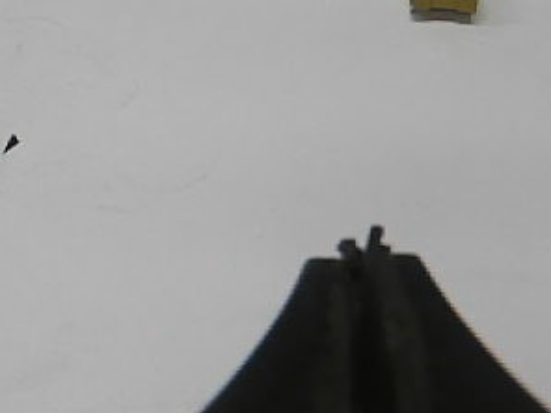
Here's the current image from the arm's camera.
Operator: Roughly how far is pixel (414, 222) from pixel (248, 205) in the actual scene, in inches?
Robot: 2.8 inches
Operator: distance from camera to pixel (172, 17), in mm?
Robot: 462 millimetres
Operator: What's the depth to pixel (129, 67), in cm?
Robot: 44.1 centimetres
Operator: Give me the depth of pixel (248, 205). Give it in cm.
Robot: 39.7 centimetres
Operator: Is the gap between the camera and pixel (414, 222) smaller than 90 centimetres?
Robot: yes
